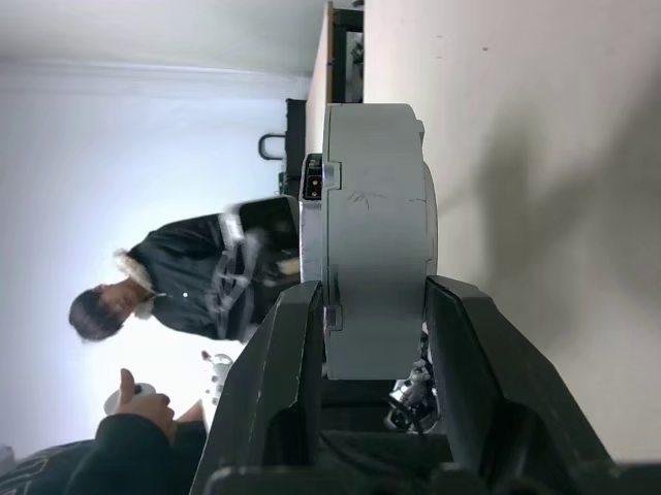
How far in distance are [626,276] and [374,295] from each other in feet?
0.37

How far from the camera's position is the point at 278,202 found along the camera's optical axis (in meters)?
0.26

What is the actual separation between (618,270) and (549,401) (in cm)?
12.1

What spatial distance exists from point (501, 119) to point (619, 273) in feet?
0.39

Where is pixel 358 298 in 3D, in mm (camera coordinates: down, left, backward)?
(12, -7, -98)

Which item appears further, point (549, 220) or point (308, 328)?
point (549, 220)

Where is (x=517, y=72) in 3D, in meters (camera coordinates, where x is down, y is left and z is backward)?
(-0.097, -0.103, -0.219)

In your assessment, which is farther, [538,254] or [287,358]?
[538,254]

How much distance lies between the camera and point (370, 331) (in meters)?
0.10

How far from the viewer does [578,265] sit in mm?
173

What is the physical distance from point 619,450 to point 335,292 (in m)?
0.14

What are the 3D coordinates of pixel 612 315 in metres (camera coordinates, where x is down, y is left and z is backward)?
(0.025, -0.110, -0.155)

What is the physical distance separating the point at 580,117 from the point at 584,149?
1.4 centimetres

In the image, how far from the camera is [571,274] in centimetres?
17.8

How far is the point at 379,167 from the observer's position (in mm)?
99

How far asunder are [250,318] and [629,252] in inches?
6.98

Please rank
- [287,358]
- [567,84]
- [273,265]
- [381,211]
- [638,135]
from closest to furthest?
[287,358] → [381,211] → [638,135] → [567,84] → [273,265]

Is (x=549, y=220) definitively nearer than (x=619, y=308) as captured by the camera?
No

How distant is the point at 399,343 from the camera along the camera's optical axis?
107 millimetres

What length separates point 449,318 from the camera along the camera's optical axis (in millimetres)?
81

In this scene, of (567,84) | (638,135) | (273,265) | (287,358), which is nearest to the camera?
(287,358)

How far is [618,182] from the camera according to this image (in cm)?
15.2

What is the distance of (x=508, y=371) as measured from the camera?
2.51 inches
